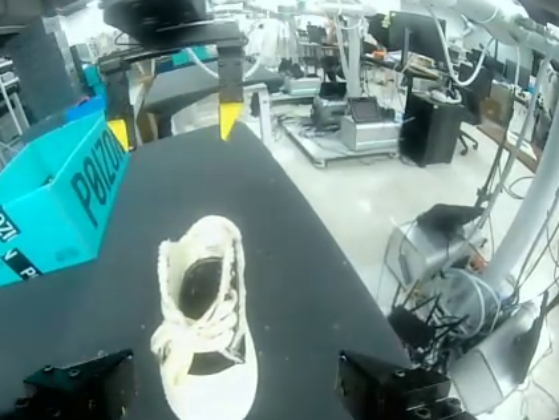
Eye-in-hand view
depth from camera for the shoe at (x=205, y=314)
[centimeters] It's roughly 22.8 cm from the lens.
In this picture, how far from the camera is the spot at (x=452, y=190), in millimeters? About 1861 mm from the camera.
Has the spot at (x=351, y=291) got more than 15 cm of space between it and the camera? yes
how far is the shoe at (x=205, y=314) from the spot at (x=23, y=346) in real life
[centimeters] I get 31.8 cm.
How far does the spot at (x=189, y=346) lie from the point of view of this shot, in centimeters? Depth: 20.7 cm.
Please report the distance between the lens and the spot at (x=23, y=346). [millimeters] Close to 241 mm.
